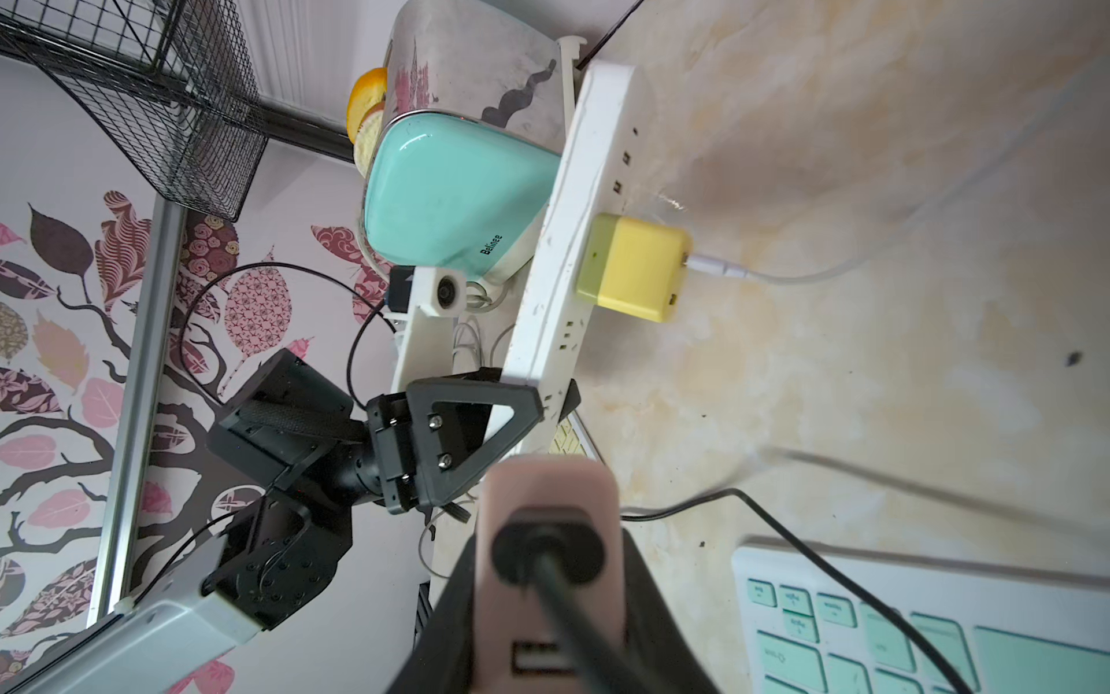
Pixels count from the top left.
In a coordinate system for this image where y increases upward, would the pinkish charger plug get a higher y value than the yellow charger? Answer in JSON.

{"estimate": "no"}

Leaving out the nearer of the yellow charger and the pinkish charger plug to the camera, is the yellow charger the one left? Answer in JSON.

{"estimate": "yes"}

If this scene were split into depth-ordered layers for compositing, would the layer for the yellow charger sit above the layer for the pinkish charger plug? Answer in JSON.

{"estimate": "no"}

